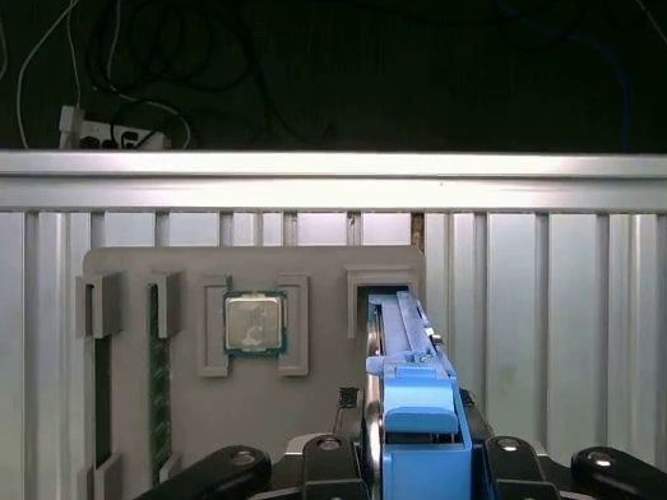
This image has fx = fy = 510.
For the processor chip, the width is 0.04 meters.
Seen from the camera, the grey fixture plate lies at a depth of 0.31 meters.
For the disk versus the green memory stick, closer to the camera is the disk.
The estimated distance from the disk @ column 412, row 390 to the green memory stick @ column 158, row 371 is 0.22 meters.
